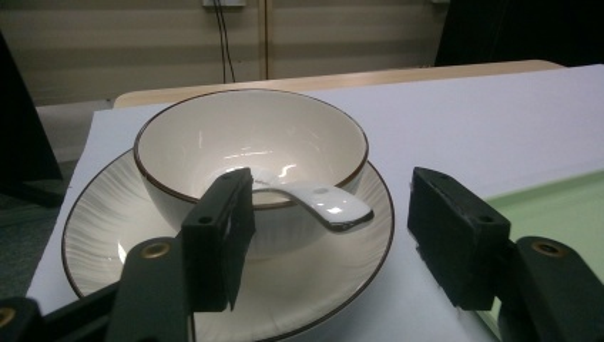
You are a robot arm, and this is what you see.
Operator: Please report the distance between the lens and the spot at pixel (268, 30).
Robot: 134.3 centimetres.
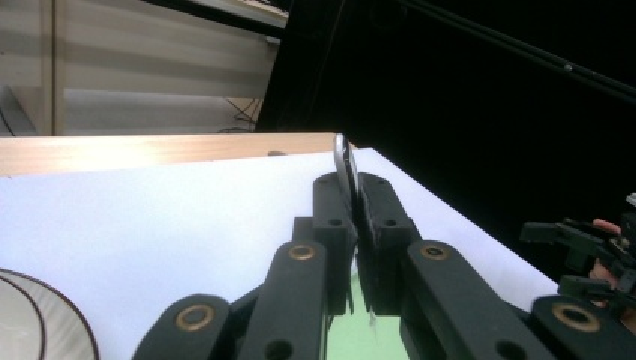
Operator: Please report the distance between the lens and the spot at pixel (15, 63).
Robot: 105.0 centimetres.
